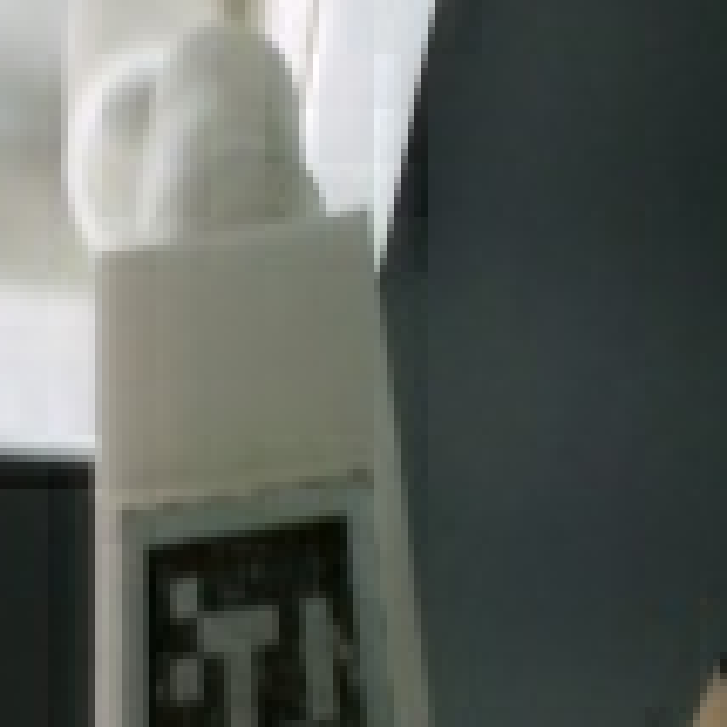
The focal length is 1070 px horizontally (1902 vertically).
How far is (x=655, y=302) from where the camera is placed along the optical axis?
28.0 cm

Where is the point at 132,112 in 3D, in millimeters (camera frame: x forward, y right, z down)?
(194, -42, -26)

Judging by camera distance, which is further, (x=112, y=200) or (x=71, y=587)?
(x=71, y=587)

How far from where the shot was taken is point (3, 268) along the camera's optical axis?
19.9 centimetres

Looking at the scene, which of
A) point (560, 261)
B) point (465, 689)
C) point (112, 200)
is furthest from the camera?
point (465, 689)

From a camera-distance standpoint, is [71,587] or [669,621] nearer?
[71,587]

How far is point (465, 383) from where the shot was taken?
278 millimetres

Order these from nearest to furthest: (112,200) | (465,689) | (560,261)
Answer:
1. (112,200)
2. (560,261)
3. (465,689)

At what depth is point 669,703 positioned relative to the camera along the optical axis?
35.4 centimetres

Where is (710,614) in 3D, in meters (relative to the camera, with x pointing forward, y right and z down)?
(0.338, 0.103, 0.043)

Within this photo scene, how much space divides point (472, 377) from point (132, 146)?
0.109 metres

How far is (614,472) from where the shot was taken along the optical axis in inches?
11.91

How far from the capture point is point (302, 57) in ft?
0.637

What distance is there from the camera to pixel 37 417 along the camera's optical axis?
215 mm

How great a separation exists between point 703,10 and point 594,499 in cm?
8.8

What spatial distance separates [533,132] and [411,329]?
0.039 m

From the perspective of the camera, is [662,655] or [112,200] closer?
[112,200]

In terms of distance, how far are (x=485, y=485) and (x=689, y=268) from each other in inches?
2.31

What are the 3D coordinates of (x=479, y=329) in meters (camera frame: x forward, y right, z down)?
(0.271, 0.028, -0.005)

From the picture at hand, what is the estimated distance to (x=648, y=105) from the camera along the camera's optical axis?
25.3cm

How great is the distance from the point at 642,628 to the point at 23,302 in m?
0.205

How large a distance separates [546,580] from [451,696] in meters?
0.036

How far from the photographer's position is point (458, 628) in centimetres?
31.9
